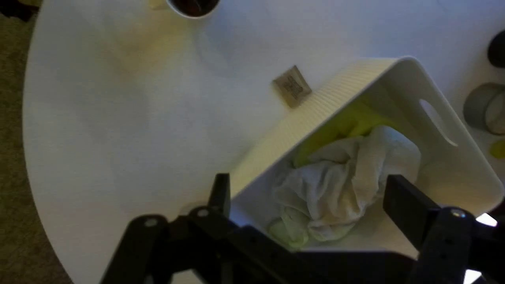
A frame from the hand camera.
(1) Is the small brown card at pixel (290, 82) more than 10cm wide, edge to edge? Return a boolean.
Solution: False
